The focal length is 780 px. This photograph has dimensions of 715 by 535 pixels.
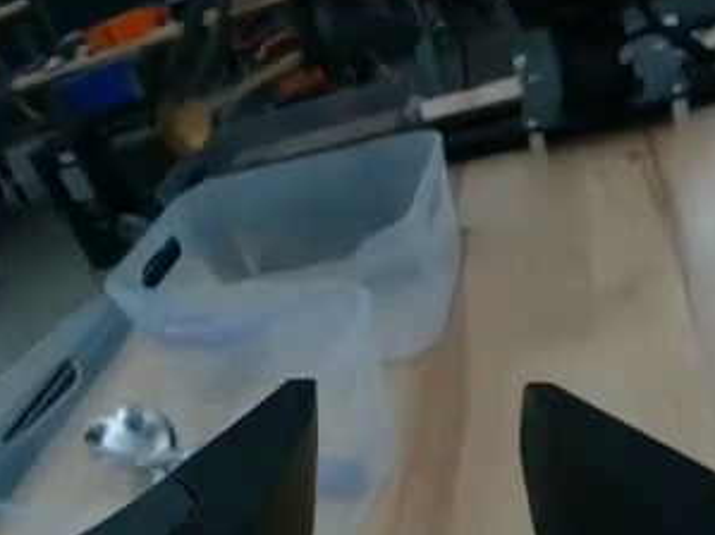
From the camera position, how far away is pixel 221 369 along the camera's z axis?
48.5 centimetres

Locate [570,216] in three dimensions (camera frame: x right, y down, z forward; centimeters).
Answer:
(14.1, -3.4, 51.6)

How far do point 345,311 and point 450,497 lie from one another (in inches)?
4.23

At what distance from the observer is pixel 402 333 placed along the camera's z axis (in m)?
0.436

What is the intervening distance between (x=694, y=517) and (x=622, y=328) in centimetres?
34.7

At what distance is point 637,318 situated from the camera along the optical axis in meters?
0.399

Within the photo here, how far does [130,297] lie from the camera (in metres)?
0.453

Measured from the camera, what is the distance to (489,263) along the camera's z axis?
0.496 meters

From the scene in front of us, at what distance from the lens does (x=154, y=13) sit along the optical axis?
2.921 meters

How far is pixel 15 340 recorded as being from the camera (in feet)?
9.159

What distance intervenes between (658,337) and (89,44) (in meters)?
2.997

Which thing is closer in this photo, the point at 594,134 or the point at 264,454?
the point at 264,454

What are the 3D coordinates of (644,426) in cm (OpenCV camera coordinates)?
(12.5, 7.0, 33.5)

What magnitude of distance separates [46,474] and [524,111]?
1.443ft

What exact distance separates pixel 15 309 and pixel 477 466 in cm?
304.0

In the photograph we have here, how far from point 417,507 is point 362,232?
24.5 cm

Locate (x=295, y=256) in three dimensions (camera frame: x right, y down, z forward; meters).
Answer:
(-0.045, -0.007, 0.567)

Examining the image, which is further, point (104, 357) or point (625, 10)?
point (625, 10)

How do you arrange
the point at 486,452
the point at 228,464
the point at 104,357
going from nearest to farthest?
1. the point at 228,464
2. the point at 486,452
3. the point at 104,357

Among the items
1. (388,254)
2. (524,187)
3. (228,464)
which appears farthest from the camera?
(524,187)

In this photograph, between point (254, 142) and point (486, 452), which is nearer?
point (486, 452)

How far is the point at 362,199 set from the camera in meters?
0.530

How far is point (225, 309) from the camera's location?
433mm
